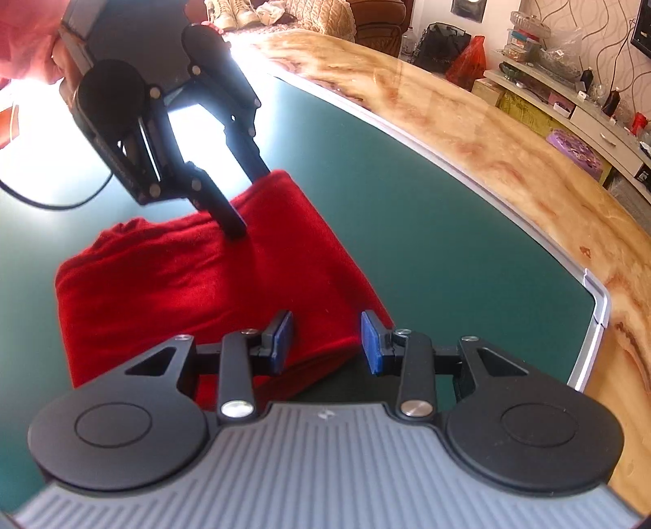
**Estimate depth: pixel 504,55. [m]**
1.184 m

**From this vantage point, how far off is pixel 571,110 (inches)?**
42.1 in

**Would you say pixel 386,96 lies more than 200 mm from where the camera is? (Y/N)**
Y

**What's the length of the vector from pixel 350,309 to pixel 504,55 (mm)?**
1759 mm

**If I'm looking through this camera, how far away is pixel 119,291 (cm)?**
14.1 cm

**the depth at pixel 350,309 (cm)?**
15.0 cm

